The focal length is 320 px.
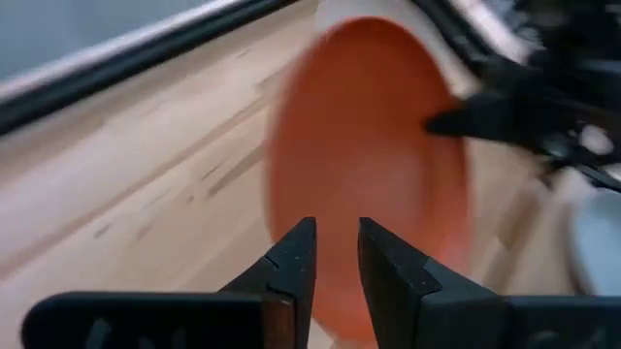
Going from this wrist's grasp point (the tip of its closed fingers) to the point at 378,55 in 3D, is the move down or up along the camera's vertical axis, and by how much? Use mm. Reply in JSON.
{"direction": "up", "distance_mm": 103}

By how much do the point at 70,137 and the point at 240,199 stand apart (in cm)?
15.3

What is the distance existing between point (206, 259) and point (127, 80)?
0.612 feet

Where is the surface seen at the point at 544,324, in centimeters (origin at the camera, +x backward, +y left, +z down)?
(-3.6, -2.7, 1.7)

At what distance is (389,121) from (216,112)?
0.594 feet

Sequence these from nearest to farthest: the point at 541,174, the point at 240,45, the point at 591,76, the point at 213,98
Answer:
the point at 591,76
the point at 213,98
the point at 240,45
the point at 541,174

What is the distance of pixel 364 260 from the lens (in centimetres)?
9.1

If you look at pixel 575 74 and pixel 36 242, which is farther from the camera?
pixel 36 242

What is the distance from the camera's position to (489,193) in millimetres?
427

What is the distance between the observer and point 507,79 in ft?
0.75

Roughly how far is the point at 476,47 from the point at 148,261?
0.55 meters

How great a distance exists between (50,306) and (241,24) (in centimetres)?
39.0

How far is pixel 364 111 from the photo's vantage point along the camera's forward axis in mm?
221

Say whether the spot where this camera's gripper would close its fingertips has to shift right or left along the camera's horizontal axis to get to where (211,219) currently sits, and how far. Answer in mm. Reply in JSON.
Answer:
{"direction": "left", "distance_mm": 103}

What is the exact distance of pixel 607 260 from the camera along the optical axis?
0.43 meters

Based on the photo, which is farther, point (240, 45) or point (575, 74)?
point (240, 45)

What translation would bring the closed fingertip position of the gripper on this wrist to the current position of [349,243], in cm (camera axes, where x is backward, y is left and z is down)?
(-9.7, -1.4, 2.5)

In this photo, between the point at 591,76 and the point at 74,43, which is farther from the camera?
the point at 74,43

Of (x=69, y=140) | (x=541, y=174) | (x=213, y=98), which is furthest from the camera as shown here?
(x=541, y=174)

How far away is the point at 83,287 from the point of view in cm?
23.8

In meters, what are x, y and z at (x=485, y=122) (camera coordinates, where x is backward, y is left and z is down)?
(-0.231, -0.128, -0.040)

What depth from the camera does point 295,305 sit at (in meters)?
0.05

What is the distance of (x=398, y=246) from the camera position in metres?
0.08

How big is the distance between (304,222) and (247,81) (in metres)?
0.28

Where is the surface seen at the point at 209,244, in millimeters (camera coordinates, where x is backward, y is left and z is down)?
(-281, 93, 61)

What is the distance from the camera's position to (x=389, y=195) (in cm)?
23.5

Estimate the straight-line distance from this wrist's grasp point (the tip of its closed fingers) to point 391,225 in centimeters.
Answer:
13.4
